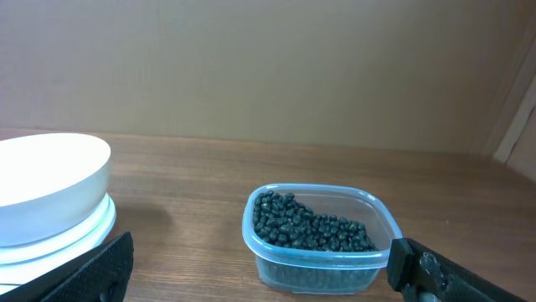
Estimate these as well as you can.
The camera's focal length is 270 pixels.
Input: How far should the end effector advance along its axis to be level with the white bowl near (54, 164) in centimetres? Roughly is fine. Don't use digits.
Output: Twenty-five centimetres.
Input: Is the white bowl near (54, 164) located on the left relative to the gripper in this image? (Y/N)
Output: Y.
